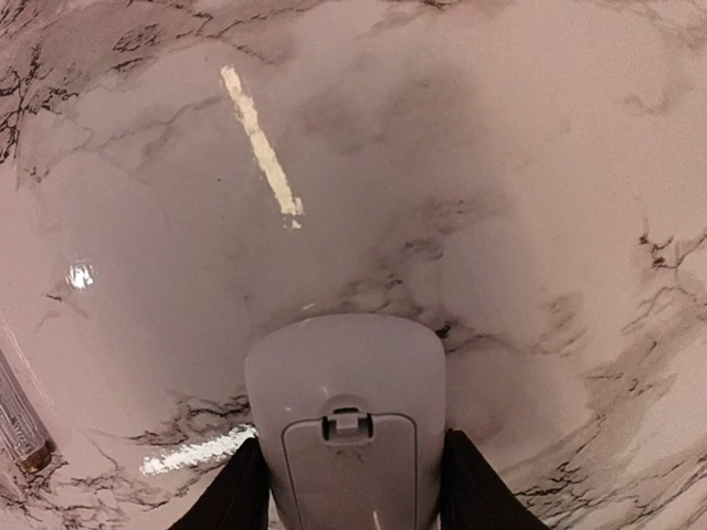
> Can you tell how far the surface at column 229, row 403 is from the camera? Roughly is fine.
approximately 93 millimetres
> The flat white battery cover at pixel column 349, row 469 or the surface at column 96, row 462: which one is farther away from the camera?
the surface at column 96, row 462
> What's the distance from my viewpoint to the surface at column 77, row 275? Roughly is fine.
approximately 88 millimetres
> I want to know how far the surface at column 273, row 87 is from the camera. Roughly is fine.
approximately 80 millimetres
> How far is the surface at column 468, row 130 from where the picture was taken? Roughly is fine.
approximately 81 millimetres
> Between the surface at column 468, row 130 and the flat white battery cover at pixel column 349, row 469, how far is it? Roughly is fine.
approximately 82 millimetres
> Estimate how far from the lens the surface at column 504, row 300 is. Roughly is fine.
approximately 88 millimetres
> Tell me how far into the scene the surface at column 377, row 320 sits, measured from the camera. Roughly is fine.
approximately 86 millimetres
